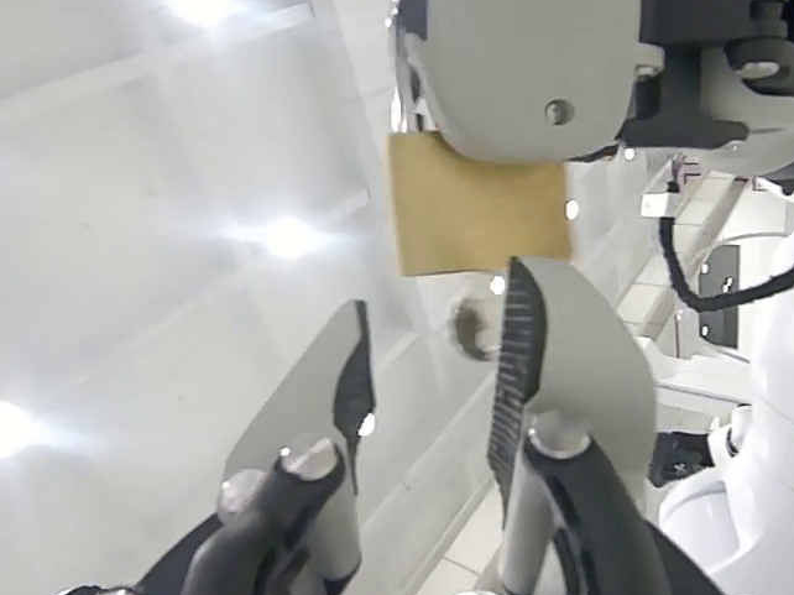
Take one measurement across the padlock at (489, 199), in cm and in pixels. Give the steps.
Actual span ≈ 4.0 cm
Endpoints: (390, 205), (567, 196)
Apparent span = √((567 - 390)² + (205 - 196)²) = 177 px
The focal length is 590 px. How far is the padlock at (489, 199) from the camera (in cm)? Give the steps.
Distance from the camera = focal length · actual span / apparent span = 590 · 4.0 / 177 = 13.3 cm
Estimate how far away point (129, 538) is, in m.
3.127
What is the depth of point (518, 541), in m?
0.088
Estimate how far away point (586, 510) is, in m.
0.077
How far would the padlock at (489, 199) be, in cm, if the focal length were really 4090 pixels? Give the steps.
Distance from the camera = focal length · actual span / apparent span = 4090 · 4.0 / 177 = 92.4 cm
